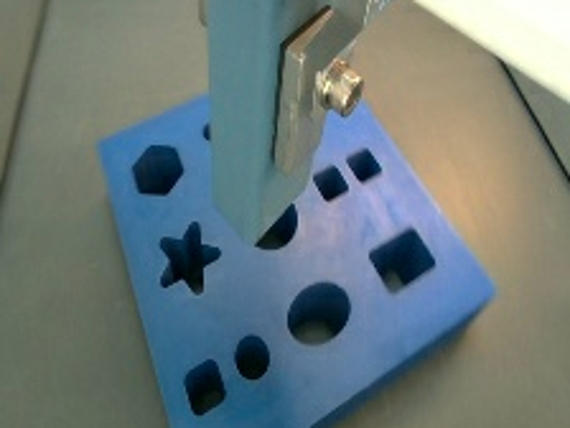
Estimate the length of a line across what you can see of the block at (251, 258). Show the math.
Physical size ≈ 22.6 cm
Edge pixels: (145, 333), (399, 154)
Size in the image = √((399 − 145)² + (333 − 154)²) = 311 px
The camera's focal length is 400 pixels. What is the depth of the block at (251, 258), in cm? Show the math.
Depth = focal length × physical size / size in the image = 400 × 22.6 / 311 = 29.1 cm
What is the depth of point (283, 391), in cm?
24.7
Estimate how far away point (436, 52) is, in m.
0.467
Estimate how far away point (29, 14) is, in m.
0.488
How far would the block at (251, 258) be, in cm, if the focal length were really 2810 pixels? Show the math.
Depth = focal length × physical size / size in the image = 2810 × 22.6 / 311 = 204.2 cm
